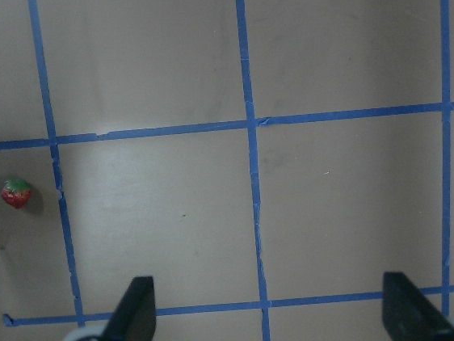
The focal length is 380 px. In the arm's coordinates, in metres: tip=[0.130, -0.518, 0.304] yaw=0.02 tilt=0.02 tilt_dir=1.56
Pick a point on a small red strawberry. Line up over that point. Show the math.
Small red strawberry: at (16, 189)
Spot straight below the gripper: (250, 174)
Offset right in the picture ≈ -0.277 m
Offset up in the picture ≈ -0.005 m
Picture right, in the arm's axes = (cos(yaw), sin(yaw)) = (cos(0.02), sin(0.02)) = (1.000, 0.020)
Picture up, in the arm's axes = (-sin(yaw), cos(yaw)) = (-0.020, 1.000)
Move = offset right × picture right + offset up × picture up = -0.277 × (1.000, 0.020) + (-0.005) × (-0.020, 1.000) = (-0.277, -0.011) m
New position = tip + move = (0.130, -0.518) + (-0.277, -0.011) = (-0.147, -0.529) m
Distance to move = √((-0.277)² + (-0.011)²) = 0.277 m
Lined up before moving (within 0.02 m)? 0.277 ≥ 0.02, so no
